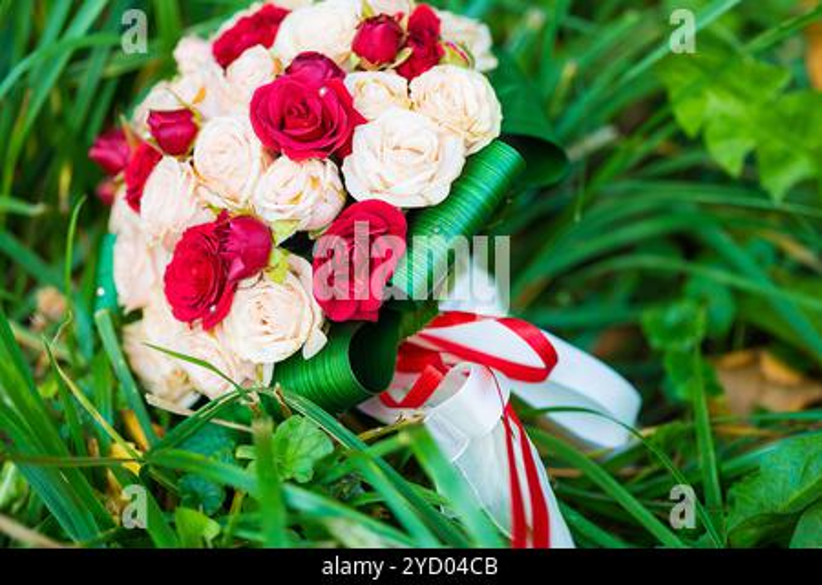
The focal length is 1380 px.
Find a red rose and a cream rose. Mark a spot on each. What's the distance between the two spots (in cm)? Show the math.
Red rose: at (358, 260), depth ≈ 54.4 cm
Cream rose: at (402, 161), depth ≈ 54.3 cm
Difference across the image ≈ 4.2 cm
Depth difference = 54.4 - 54.3 = 0.1 cm
Distance = sqrt(difference across the image^2 + depth difference^2) = sqrt(4.2^2 + 0.1^2) = 4.2 cm
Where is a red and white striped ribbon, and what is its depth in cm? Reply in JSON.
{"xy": [483, 414], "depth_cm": 56.0}
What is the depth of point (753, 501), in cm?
56.9
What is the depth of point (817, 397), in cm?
71.7
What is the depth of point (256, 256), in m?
0.55
